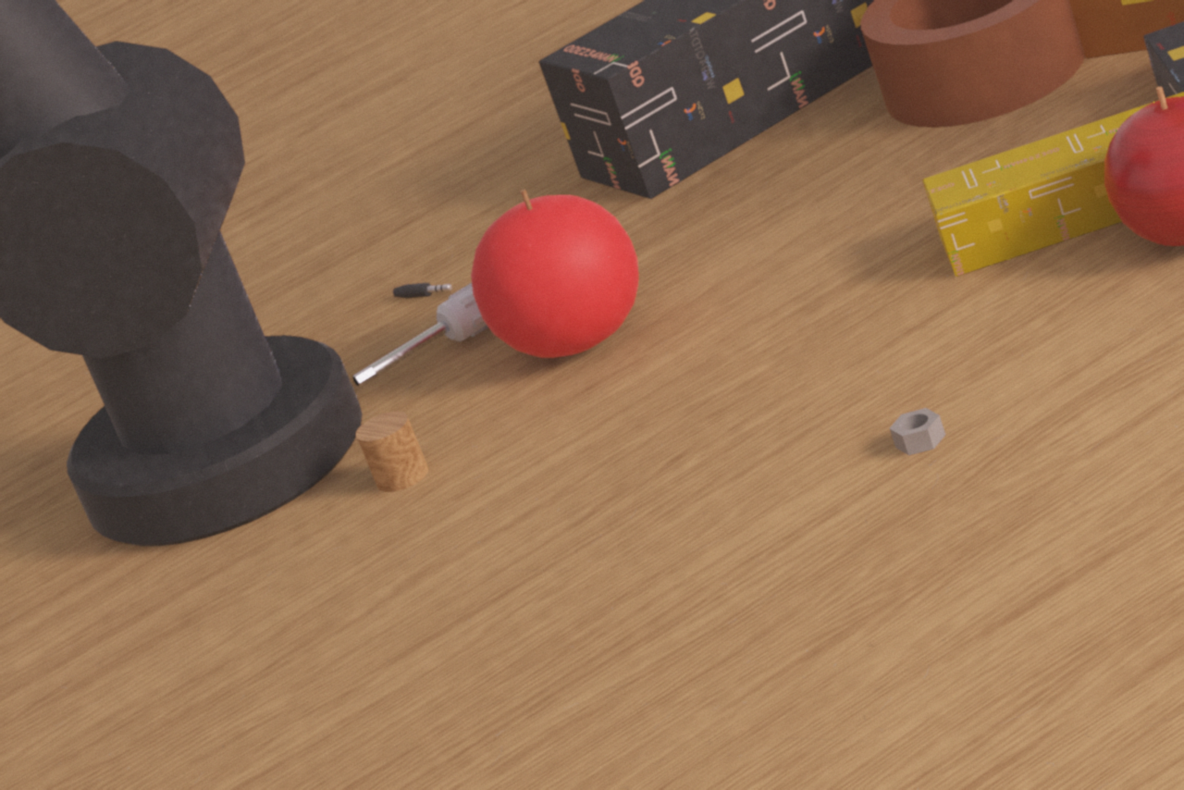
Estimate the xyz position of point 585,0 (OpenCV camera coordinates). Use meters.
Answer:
(-0.004, -0.242, 2.071)

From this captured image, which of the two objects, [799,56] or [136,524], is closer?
[136,524]

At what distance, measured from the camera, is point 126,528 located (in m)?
1.602

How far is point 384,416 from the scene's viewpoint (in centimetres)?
157.9

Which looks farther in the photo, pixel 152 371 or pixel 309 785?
pixel 152 371

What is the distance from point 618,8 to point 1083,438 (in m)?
0.707

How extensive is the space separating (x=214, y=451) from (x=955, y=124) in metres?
0.422

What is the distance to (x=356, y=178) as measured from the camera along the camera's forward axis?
76.27 inches

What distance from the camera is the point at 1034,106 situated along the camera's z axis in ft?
5.624

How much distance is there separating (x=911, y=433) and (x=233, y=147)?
14.98 inches

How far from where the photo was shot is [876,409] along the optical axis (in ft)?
4.882

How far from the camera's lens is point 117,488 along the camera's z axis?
1.594 metres

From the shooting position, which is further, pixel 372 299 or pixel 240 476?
pixel 372 299

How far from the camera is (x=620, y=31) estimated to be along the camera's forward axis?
5.880 ft

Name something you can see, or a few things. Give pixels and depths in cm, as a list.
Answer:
- plug (419, 290): 175.3 cm
- nut (918, 431): 143.6 cm

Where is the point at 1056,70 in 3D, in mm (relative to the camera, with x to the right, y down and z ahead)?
(237, -166, 1722)

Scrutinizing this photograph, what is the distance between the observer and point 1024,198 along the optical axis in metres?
1.559

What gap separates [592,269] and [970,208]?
0.181 metres
